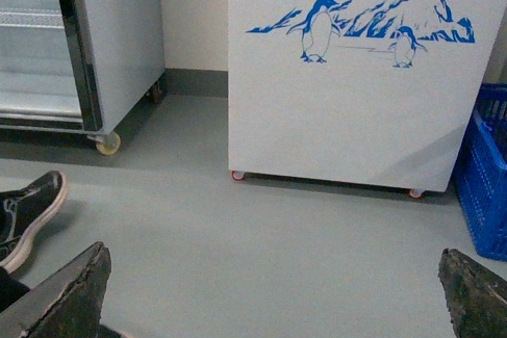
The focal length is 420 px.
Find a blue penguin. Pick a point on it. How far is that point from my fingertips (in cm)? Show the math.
Where the fingertips would meet: at (273, 261), depth: about 10.2 cm
Blue penguin: at (405, 47), depth: about 76.6 cm
Forward = object depth - fingertip depth = 76.6 - 10.2 = 66.4 cm
Right of the fingertips: about 30.3 cm
Down from the fingertips: about -25.5 cm
Distance = sqrt(forward^2 + right^2 + down^2) = sqrt(66.4^2 + 30.3^2 + (-25.5)^2) = 77.3 cm
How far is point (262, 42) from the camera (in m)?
0.813
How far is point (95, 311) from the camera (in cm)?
9.1
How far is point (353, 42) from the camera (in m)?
0.778
